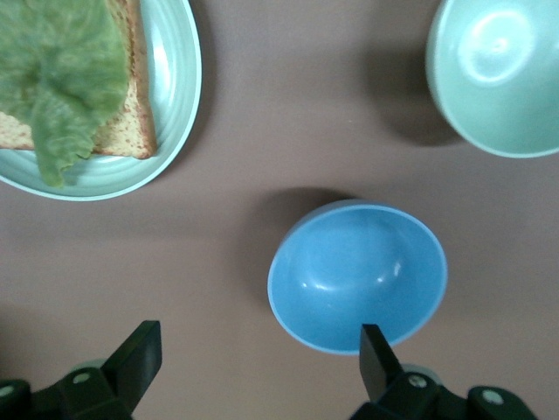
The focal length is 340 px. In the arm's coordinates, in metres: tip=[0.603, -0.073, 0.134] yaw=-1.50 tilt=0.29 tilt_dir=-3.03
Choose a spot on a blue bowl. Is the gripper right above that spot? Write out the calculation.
Blue bowl: at (358, 262)
Going straight down, the gripper lands at: (267, 225)
Gap right in the image ≈ 0.081 m
Gap up in the image ≈ -0.036 m
Image right, in the arm's axes = (cos(yaw), sin(yaw)) = (cos(-1.50), sin(-1.50)) = (0.071, -0.997)
Image up, in the arm's axes = (-sin(yaw), cos(yaw)) = (0.997, 0.071)
Move = gap right × image right + gap up × image up = 0.081 × (0.071, -0.997) + (-0.036) × (0.997, 0.071) = (-0.030, -0.083) m
New position = tip + move = (0.603, -0.073) + (-0.030, -0.083) = (0.573, -0.156) m
Distance to move = √((-0.030)² + (-0.083)²) = 0.088 m
Lined up (within 0.02 m)? 0.088 ≥ 0.02, so no
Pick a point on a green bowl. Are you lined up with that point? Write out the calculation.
Green bowl: at (492, 50)
Going straight down, the gripper lands at: (267, 225)
Gap right in the image ≈ 0.162 m
Gap up in the image ≈ 0.137 m
Image right, in the arm's axes = (cos(yaw), sin(yaw)) = (cos(-1.50), sin(-1.50)) = (0.071, -0.997)
Image up, in the arm's axes = (-sin(yaw), cos(yaw)) = (0.997, 0.071)
Move = gap right × image right + gap up × image up = 0.162 × (0.071, -0.997) + 0.137 × (0.997, 0.071) = (0.148, -0.152) m
New position = tip + move = (0.603, -0.073) + (0.148, -0.152) = (0.751, -0.225) m
Distance to move = √(0.148² + (-0.152)²) = 0.212 m
Lined up (within 0.02 m)? 0.212 ≥ 0.02, so no
